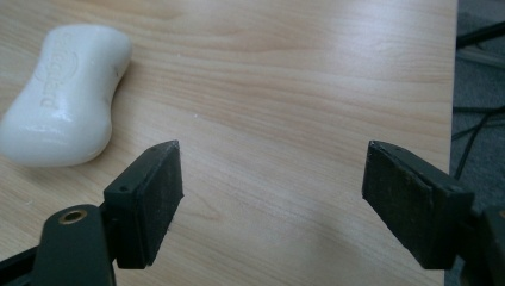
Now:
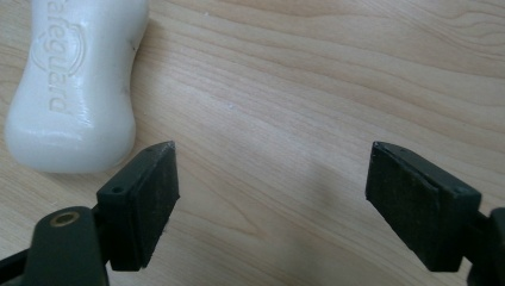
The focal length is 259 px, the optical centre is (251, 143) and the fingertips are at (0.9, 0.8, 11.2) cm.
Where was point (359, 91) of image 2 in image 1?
[303, 98]
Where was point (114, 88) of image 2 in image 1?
[96, 95]
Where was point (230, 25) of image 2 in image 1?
[197, 61]
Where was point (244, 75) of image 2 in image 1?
[207, 93]
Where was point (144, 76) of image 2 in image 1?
[125, 99]
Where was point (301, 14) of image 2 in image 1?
[253, 51]
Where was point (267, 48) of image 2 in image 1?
[226, 73]
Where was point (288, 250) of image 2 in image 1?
[251, 234]
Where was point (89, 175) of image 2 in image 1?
[61, 173]
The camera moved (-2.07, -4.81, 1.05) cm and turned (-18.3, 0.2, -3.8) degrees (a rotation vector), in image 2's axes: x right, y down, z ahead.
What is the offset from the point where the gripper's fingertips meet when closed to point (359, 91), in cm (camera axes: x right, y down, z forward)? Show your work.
In image 1: (303, 98)
Lens distortion: small
With the camera's turn undone = (303, 98) rotated by (18.3, -0.2, 3.8) degrees = (314, 9)
Shift in y = 9 − 91 = -82 px
Pixels from centre = 9 − 143 = -134 px
Depth = (focal length × move down − pixels from centre × move ahead) / shift = (259 × (-4.81) − (-134) × 1.05) / (-82) = (-1245.79 − (-140.7)) / (-82) = -1105.09 / (-82) = 13.5 cm
Right of the camera = (x − centre x) × depth / focal length = (359 − 251) × 13.5 / 259 = 5.6 cm
Down from the camera = (y − centre y) × depth / focal length = (91 − 143) × 13.5 / 259 = -2.7 cm
Offset = (right, down, depth) − fingertips = (5.6, -2.7, 13.5) − (0.9, 0.8, 11.2) = (4.7, -3.5, 2.3) cm
Would closing now pinch that exact spot? no
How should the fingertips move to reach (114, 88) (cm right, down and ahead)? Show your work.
In image 1: (96, 95)
Lens distortion: small
With the camera's turn undone = (96, 95) rotated by (18.3, -0.2, 3.8) degrees = (81, -12)
Shift in y = -12 − 88 = -100 px
Pixels from centre = -12 − 143 = -155 px
Depth = (focal length × move down − pixels from centre × move ahead) / shift = (259 × (-4.81) − (-155) × 1.05) / (-100) = (-1245.79 − (-162.75)) / (-100) = -1083.04 / (-100) = 10.8 cm
Right of the camera = (x − centre x) × depth / focal length = (114 − 251) × 10.8 / 259 = -5.7 cm
Down from the camera = (y − centre y) × depth / focal length = (88 − 143) × 10.8 / 259 = -2.3 cm
Offset = (right, down, depth) − fingertips = (-5.7, -2.3, 10.8) − (0.9, 0.8, 11.2) = (-6.6, -3.1, -0.4) cm
Would closing now pinch that exact spot? no
